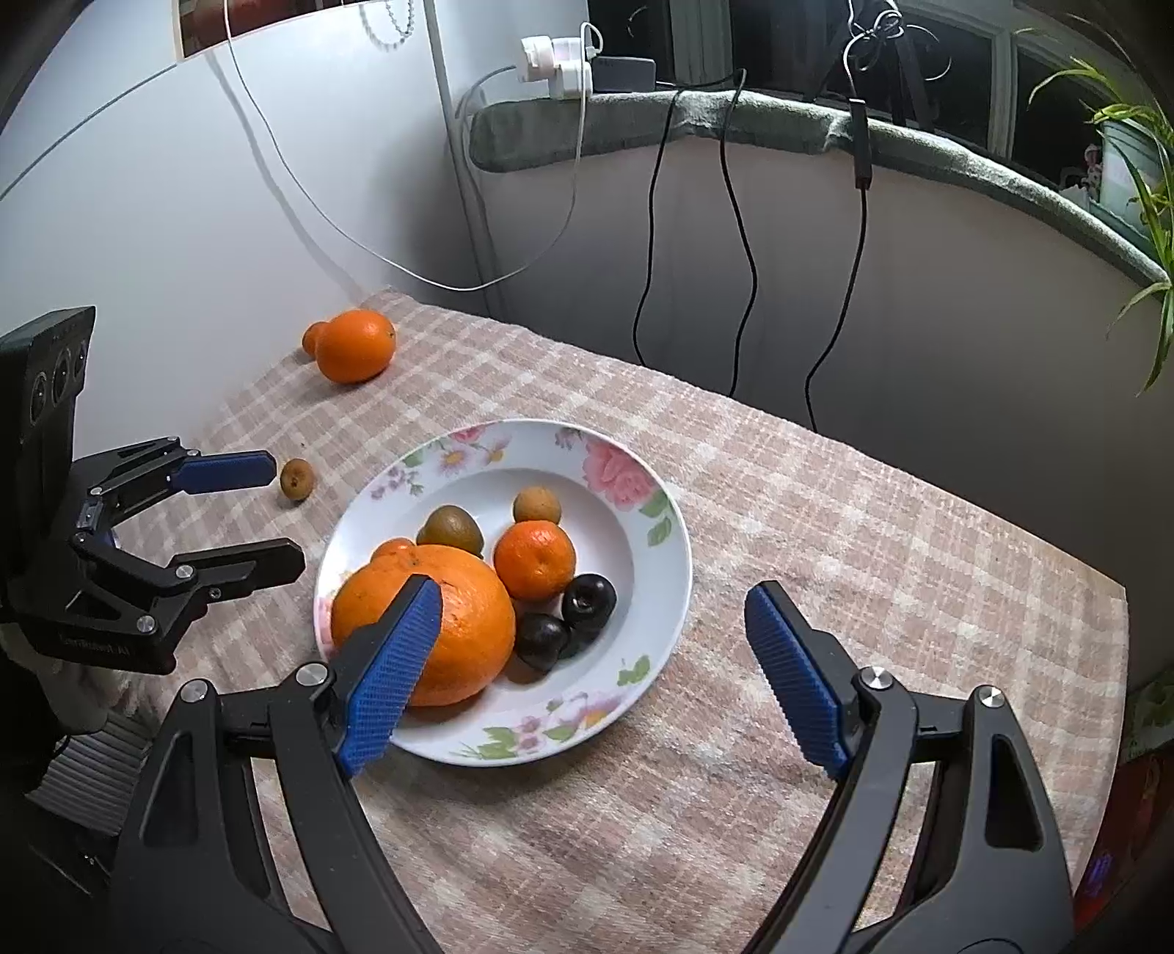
Would the large orange seen at x=356, y=343 need to be nudged right or left to be horizontally centred in the image?

Right.

Would the dark round fruit seen at x=588, y=601 be too wide for fingers opened to 1.4 inches? (yes/no)

No.

Up or down in the image: which way must the small dark wrinkled fruit seen at x=540, y=637 move to reach the large orange seen at x=356, y=343?

Up.

Which way in the image, up or down, should the robot move the tangerine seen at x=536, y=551 to put it at the large orange seen at x=356, y=343?

Up.

where is the flowered plate seen at x=621, y=518 relative to the large orange seen at x=356, y=343 in camera left/right, up/down, forward/back terms? Roughly is fine.

8 inches to the right, then 5 inches down, then 5 inches back.

Depth relative to the camera, the large orange seen at x=356, y=343 vs the tangerine: closer or farther?

Farther.

In the photo, does the small dark wrinkled fruit seen at x=540, y=637 lie right or left of the large orange seen at x=356, y=343?

Right.

